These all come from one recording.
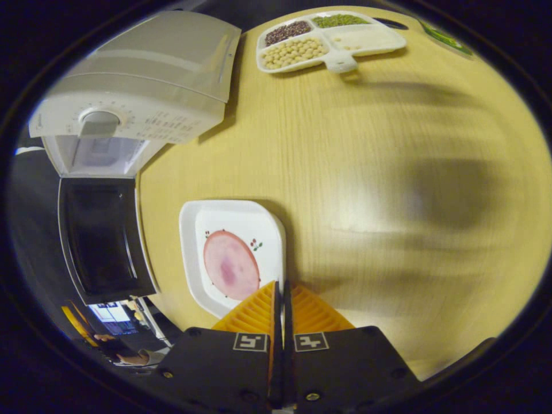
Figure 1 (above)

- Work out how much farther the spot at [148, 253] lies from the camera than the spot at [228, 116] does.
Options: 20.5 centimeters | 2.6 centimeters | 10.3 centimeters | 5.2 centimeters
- 20.5 centimeters
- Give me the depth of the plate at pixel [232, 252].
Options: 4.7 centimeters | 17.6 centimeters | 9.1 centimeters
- 17.6 centimeters
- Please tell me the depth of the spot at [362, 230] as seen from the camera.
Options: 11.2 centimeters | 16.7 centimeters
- 11.2 centimeters
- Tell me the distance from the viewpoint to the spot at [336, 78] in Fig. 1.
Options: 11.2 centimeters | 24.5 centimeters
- 11.2 centimeters
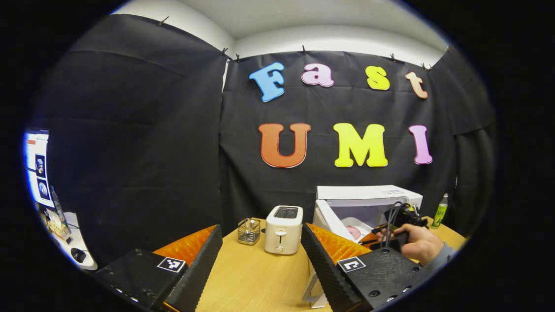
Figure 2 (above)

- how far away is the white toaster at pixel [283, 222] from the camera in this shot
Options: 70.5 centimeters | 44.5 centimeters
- 44.5 centimeters
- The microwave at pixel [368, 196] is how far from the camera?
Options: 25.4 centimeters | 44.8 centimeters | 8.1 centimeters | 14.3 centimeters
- 44.8 centimeters
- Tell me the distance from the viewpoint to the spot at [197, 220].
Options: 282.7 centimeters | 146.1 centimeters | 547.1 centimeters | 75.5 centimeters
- 75.5 centimeters
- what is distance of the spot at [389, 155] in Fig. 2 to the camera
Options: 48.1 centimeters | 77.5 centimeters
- 77.5 centimeters
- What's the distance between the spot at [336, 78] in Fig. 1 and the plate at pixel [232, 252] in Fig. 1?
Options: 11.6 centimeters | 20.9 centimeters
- 20.9 centimeters
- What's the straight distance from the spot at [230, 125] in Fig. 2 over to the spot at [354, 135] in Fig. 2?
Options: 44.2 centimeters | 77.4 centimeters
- 77.4 centimeters
